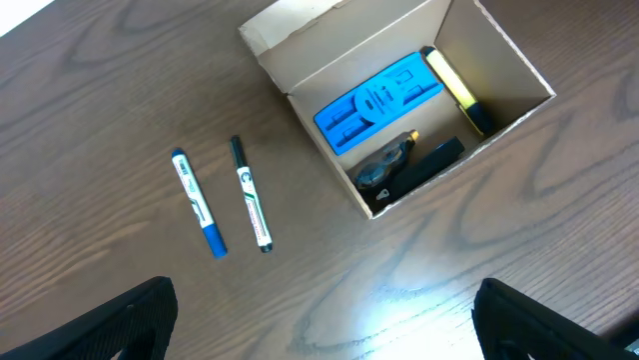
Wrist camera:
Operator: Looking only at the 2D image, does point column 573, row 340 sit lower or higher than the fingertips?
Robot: In the 2D image, point column 573, row 340 appears lower than the fingertips.
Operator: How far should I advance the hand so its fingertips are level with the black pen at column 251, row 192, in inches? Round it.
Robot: That'd be 10in.
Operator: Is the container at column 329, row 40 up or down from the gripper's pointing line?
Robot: In the gripper's own frame, pointing straight at the container at column 329, row 40 requires the gripper to move up.
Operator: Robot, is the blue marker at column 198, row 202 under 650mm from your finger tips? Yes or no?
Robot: Yes.
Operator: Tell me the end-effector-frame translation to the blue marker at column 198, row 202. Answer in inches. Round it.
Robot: It's 6in left, 5in down and 10in forward in the gripper's frame.
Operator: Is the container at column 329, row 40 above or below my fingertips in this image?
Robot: The container at column 329, row 40 appears above the fingertips in the image.
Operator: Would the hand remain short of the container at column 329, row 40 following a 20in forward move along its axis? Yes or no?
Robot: No.
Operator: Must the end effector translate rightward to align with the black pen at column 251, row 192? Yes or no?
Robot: No.
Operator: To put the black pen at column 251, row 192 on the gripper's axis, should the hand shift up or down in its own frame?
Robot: In the end effector's frame, pointing straight at the black pen at column 251, row 192 requires the gripper to move down.
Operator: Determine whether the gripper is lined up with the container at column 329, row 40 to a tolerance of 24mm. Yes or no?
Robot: No.
